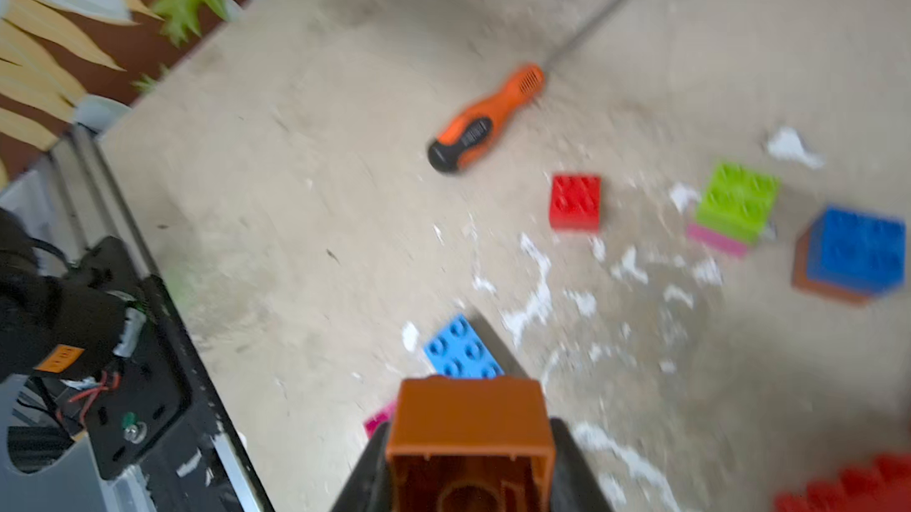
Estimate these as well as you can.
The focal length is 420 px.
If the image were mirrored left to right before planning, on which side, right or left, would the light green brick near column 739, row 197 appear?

Left.

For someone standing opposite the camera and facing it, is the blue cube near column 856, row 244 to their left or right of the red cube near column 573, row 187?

Left.

